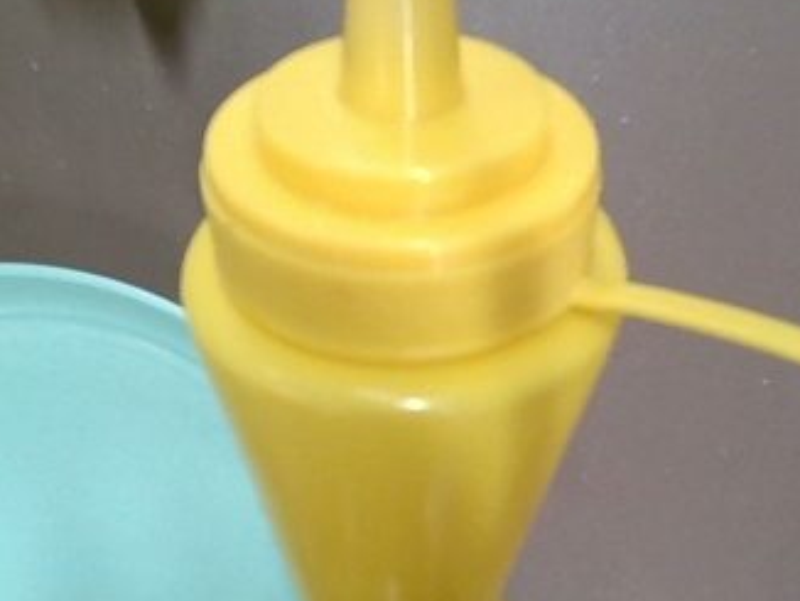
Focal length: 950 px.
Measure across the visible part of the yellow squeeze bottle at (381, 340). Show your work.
Actual size ≈ 4.7 cm
Endpoints: (222, 394), (623, 260)
Size in the image = √((623 - 222)² + (394 - 260)²) = 423 px
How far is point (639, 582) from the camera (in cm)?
29.6
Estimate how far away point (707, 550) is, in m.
0.296
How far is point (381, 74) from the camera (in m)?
0.088
